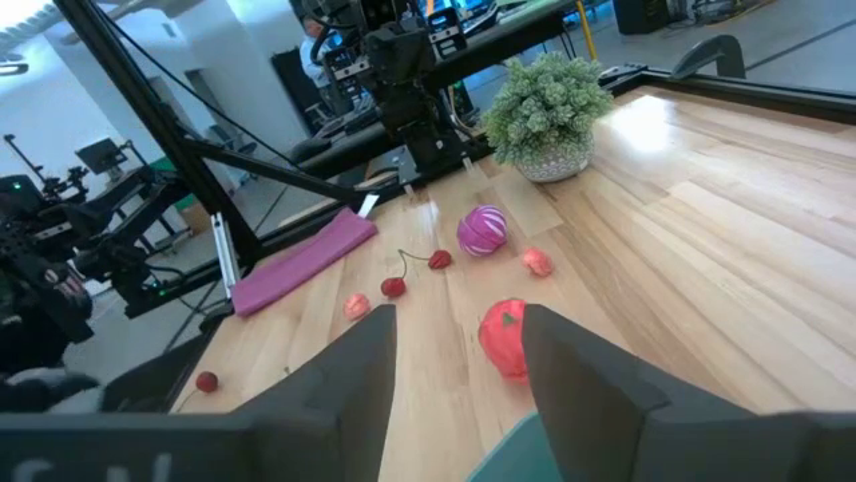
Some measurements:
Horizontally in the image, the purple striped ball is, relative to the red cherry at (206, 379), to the right.
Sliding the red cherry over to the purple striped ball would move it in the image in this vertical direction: up.
